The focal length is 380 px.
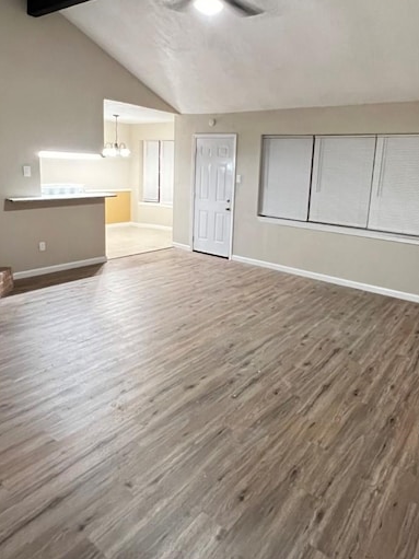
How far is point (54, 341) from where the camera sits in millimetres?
3544

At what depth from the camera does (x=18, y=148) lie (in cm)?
477

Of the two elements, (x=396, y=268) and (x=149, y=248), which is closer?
(x=396, y=268)

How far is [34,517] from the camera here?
1901 millimetres

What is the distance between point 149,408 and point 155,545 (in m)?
0.90

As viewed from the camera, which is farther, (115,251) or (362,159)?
(115,251)

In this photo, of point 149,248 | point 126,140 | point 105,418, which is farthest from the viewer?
point 126,140

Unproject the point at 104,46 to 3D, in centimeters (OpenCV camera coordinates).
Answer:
(-146, -327, 511)

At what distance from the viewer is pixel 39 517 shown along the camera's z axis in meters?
1.90

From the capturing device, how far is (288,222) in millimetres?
5602

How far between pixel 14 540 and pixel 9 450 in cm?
59

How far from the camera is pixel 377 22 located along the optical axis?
3086mm

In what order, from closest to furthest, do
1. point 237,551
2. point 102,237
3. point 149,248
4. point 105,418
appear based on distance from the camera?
point 237,551
point 105,418
point 102,237
point 149,248

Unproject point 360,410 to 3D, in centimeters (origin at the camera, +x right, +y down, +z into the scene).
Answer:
(101, 85, 259)

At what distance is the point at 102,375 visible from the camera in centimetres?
300

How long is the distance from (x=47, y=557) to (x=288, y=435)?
1282 mm

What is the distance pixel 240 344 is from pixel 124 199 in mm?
6588

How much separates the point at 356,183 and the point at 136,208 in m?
5.79

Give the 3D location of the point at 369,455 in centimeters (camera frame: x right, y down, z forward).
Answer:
(90, 96, 222)

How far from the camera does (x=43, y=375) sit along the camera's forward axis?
302cm

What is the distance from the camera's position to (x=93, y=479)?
6.88ft

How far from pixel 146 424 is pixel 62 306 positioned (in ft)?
7.51

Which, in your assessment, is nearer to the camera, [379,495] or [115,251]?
[379,495]
